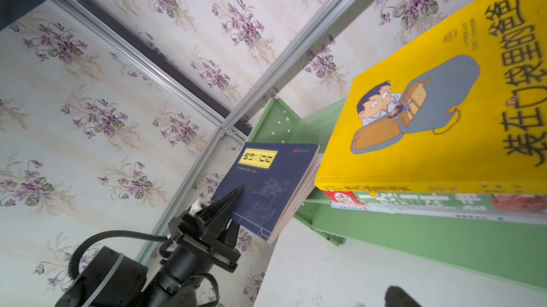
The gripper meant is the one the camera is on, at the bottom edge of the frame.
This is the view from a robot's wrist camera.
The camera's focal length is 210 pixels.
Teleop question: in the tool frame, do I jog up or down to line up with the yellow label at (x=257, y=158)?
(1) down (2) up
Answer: 1
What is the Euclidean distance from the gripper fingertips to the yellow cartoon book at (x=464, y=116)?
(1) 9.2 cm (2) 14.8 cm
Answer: 2
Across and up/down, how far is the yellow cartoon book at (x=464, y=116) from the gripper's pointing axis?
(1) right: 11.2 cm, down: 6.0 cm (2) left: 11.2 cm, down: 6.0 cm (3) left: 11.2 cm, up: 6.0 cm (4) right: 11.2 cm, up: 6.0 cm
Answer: 4
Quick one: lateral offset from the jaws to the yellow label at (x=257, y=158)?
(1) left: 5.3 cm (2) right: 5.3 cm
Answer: 1
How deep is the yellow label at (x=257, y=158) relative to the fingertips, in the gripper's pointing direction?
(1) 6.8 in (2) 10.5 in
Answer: 2
